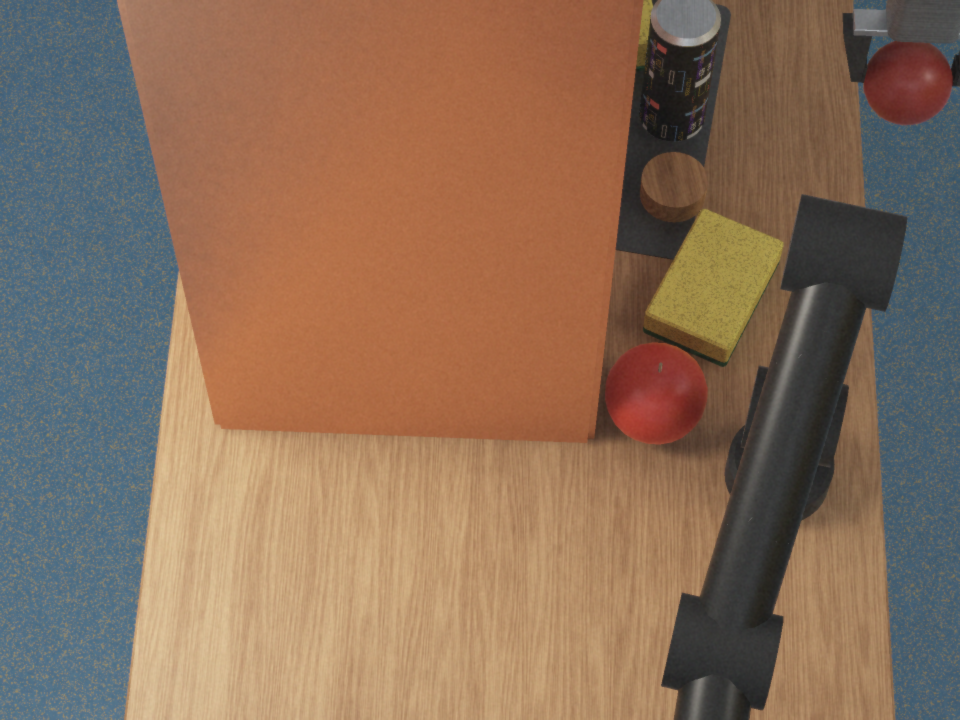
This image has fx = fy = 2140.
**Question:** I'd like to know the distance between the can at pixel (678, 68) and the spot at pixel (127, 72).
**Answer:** Around 113 centimeters

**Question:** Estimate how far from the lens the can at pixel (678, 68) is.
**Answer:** Around 163 centimeters

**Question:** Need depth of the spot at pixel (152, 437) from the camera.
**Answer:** Around 236 centimeters

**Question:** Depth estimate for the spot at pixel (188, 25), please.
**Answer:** Around 117 centimeters

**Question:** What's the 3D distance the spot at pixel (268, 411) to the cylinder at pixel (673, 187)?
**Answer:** Around 37 centimeters

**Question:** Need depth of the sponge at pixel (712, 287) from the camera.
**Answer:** Around 162 centimeters

